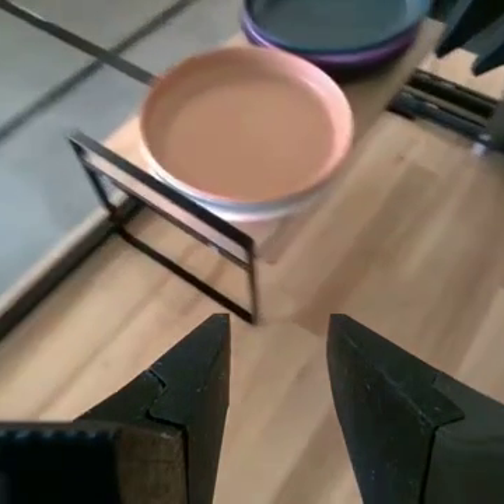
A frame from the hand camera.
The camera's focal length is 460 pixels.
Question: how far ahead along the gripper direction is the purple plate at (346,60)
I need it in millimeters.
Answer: 379 mm

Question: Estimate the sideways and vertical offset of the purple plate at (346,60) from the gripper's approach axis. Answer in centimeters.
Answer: 8.8 cm to the right and 8.4 cm up

